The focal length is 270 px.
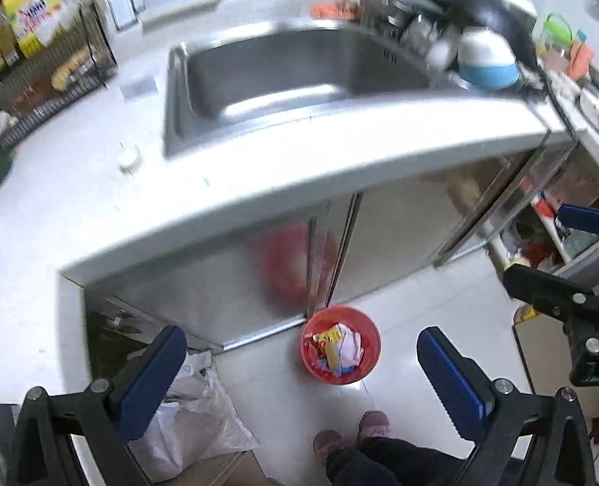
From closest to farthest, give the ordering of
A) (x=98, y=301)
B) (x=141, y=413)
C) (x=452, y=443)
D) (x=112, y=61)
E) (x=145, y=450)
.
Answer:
1. (x=141, y=413)
2. (x=98, y=301)
3. (x=145, y=450)
4. (x=112, y=61)
5. (x=452, y=443)

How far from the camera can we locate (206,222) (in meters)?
0.24

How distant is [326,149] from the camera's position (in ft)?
0.84

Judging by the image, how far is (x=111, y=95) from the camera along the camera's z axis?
359 mm

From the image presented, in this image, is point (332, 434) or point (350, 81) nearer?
point (350, 81)

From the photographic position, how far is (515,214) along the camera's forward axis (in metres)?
0.82

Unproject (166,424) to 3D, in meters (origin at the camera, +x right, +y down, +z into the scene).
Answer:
(-0.293, 0.402, 0.449)

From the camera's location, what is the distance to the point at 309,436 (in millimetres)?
726

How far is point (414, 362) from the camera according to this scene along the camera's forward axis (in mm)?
843

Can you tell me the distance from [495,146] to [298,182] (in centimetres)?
30.2

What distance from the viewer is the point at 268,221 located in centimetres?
28.5

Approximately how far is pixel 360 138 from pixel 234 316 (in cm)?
47.0

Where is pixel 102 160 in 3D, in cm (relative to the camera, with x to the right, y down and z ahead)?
(-24.9, -10.5, 26.6)

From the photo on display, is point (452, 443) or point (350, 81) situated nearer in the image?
point (350, 81)

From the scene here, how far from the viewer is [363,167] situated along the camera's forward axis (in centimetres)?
25.0

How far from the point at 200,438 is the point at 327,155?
0.76m

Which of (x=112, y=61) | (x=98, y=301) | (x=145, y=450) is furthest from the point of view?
(x=112, y=61)

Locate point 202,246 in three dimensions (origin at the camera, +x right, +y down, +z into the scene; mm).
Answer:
(-103, 4, 275)

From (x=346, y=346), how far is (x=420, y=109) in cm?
69.7

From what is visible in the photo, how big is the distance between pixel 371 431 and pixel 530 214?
3.374ft

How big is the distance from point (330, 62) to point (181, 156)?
50.1 centimetres

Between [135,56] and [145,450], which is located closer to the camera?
[145,450]

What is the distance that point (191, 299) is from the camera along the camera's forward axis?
16.24 inches
